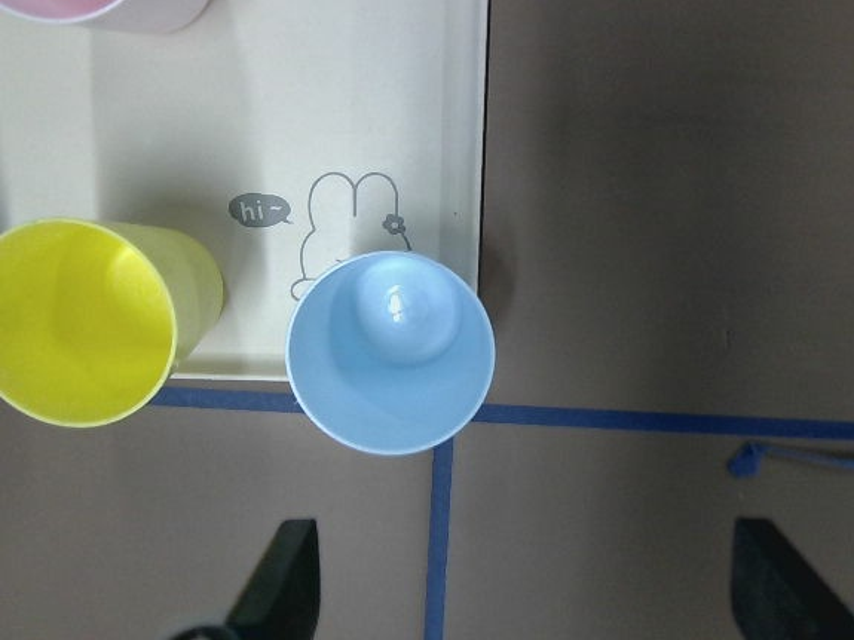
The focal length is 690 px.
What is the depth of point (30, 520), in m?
0.34
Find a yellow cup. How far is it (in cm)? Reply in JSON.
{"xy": [89, 321], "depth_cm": 29.6}
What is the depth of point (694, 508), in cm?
34.7
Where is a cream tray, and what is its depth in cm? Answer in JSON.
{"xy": [372, 92], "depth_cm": 31.2}
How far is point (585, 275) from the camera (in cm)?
32.8
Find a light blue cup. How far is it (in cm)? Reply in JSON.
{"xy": [388, 349], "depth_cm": 32.5}
